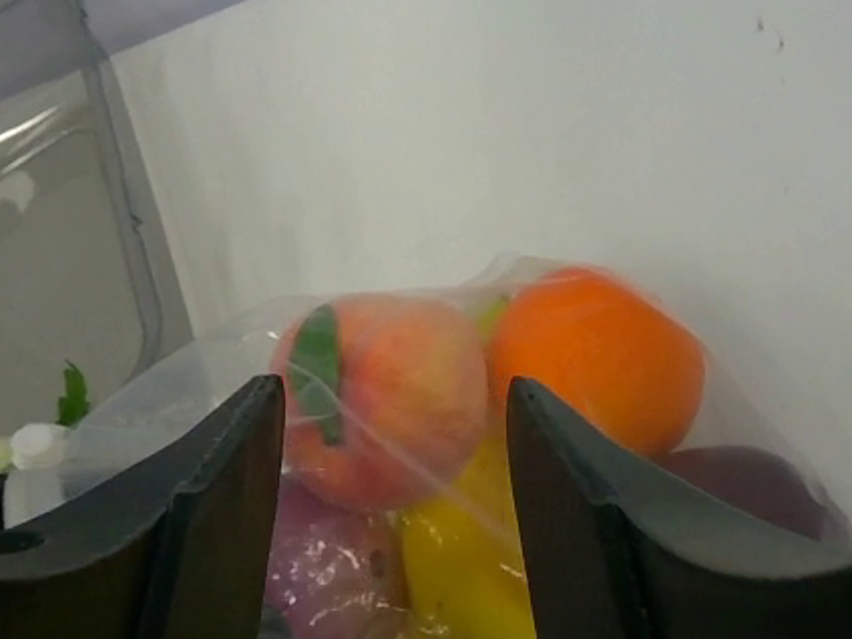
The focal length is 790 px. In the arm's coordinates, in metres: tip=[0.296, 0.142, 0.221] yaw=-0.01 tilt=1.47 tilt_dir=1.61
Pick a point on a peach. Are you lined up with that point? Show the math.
Peach: at (382, 372)
Where the gripper would land if lowered straight down: (609, 616)
Offset right in the picture: about -0.035 m
Offset up in the picture: about 0.048 m
Picture right, in the arm's axes = (cos(yaw), sin(yaw)) = (cos(-0.01), sin(-0.01)) = (1.000, -0.010)
Picture up, in the arm's axes = (-sin(yaw), cos(yaw)) = (0.010, 1.000)
Move = offset right * picture right + offset up * picture up = -0.035 * (1.000, -0.010) + 0.048 * (0.010, 1.000) = (-0.035, 0.048) m
Target = tip + move = (0.296, 0.142) + (-0.035, 0.048) = (0.261, 0.190) m
Length of the move = sqrt((-0.035)^2 + 0.048^2) = 0.059 m
Lined up (within 0.02 m)? 0.059 >= 0.02, so no
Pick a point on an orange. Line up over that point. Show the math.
Orange: at (575, 332)
Where the gripper would land if lowered straight down: (609, 616)
Offset right in the picture: about 0.018 m, ignoring height (the point only appears left of the landing spot because of the viewpoint)
Offset up in the picture: about 0.070 m
Picture right, in the arm's axes = (cos(yaw), sin(yaw)) = (cos(-0.01), sin(-0.01)) = (1.000, -0.010)
Picture up, in the arm's axes = (-sin(yaw), cos(yaw)) = (0.010, 1.000)
Move = offset right * picture right + offset up * picture up = 0.018 * (1.000, -0.010) + 0.070 * (0.010, 1.000) = (0.019, 0.070) m
Target = tip + move = (0.296, 0.142) + (0.019, 0.070) = (0.315, 0.212) m
Length of the move = sqrt(0.019^2 + 0.070^2) = 0.073 m
Lined up already (within 0.02 m)? 0.073 >= 0.02, so no
